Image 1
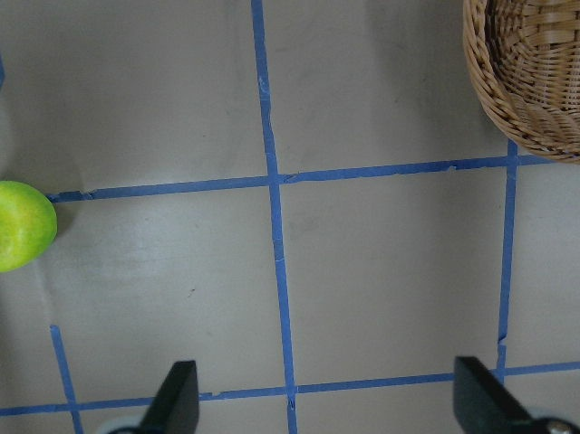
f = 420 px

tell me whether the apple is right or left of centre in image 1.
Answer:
Left
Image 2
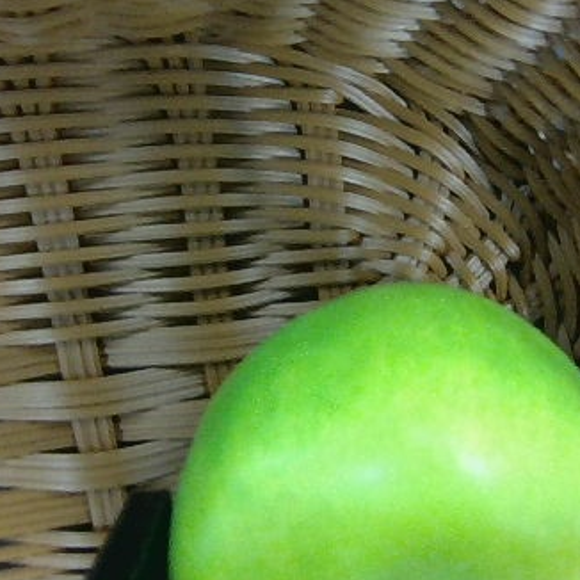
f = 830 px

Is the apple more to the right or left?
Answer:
Right
